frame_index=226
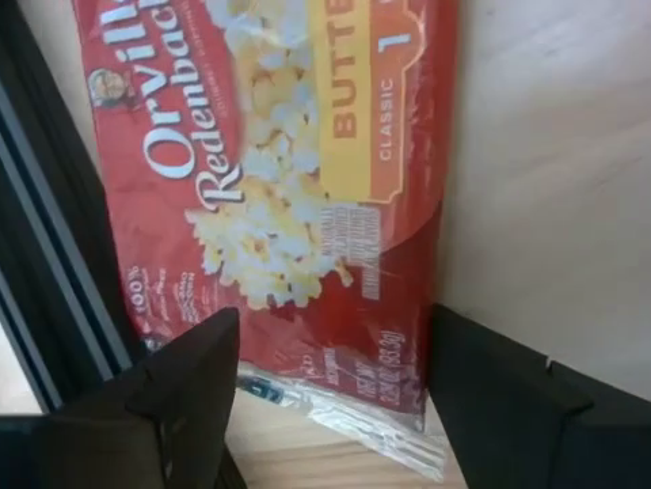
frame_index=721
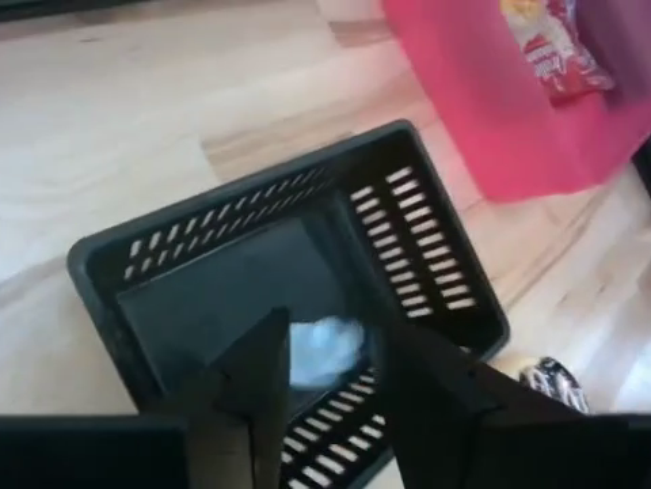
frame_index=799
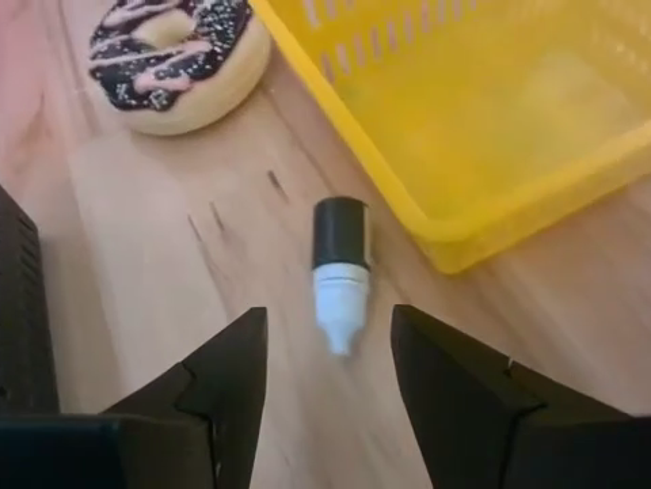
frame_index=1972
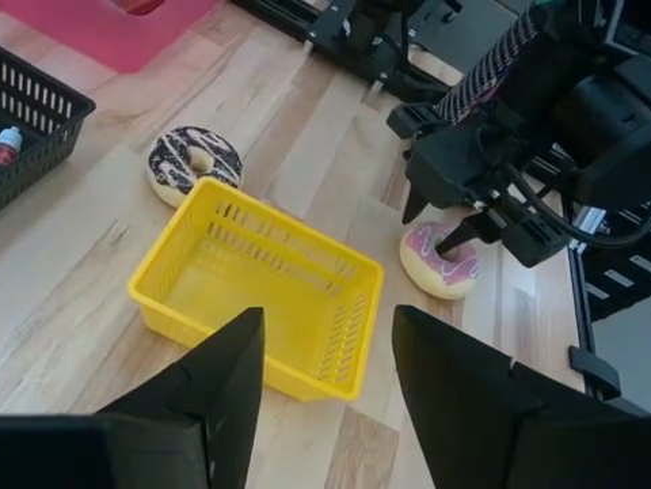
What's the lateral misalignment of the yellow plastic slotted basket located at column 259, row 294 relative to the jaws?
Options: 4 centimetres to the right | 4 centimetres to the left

4 centimetres to the left

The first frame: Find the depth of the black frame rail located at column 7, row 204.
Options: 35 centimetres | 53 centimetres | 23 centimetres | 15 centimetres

15 centimetres

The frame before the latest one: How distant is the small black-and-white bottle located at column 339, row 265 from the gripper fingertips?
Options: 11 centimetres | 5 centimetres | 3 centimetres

3 centimetres

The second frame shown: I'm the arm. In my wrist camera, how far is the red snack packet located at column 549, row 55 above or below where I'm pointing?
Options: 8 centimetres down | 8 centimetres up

8 centimetres up

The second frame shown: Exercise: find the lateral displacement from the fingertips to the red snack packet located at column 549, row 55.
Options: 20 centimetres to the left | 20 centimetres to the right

20 centimetres to the right

